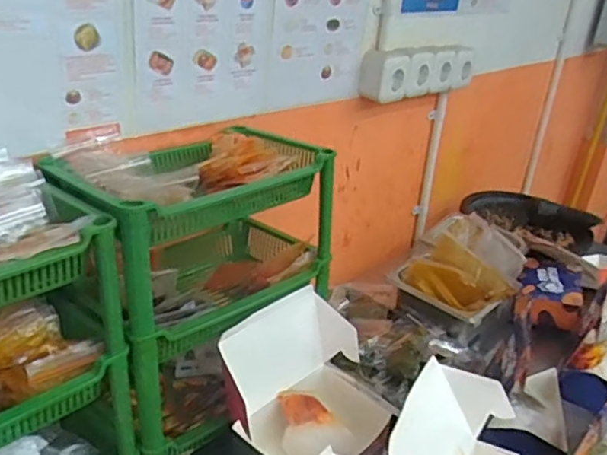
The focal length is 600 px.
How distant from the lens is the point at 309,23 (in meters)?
0.91

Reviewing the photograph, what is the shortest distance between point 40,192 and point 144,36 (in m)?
0.24

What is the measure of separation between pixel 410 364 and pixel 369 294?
0.20 metres

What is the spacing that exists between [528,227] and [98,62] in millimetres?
1027

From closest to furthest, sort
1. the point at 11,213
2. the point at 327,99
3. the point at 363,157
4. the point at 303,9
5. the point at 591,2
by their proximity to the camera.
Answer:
the point at 11,213
the point at 303,9
the point at 327,99
the point at 363,157
the point at 591,2

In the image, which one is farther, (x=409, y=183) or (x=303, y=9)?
(x=409, y=183)

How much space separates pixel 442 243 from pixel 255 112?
37.5 centimetres

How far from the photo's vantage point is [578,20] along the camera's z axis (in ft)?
6.03

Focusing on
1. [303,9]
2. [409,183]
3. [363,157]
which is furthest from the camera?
[409,183]

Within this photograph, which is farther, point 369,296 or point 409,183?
point 409,183

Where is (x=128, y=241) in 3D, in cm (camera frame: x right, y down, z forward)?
(-16.6, 1.3, 56.9)

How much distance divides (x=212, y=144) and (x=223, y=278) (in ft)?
0.63

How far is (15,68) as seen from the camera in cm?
62.0

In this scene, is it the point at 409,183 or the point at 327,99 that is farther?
the point at 409,183

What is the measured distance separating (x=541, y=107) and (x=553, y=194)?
0.38 metres

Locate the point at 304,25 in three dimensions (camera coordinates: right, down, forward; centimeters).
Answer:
(0.1, -30.7, 90.4)

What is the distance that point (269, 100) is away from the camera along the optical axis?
91.8cm

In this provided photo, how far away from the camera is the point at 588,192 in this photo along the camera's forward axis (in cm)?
227.9

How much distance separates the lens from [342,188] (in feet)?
3.76

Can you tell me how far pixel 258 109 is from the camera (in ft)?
2.97

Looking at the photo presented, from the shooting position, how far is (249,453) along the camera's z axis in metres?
0.69

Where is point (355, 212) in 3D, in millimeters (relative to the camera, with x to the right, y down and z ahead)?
(105, -30, 1200)

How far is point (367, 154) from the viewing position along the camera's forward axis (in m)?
1.16
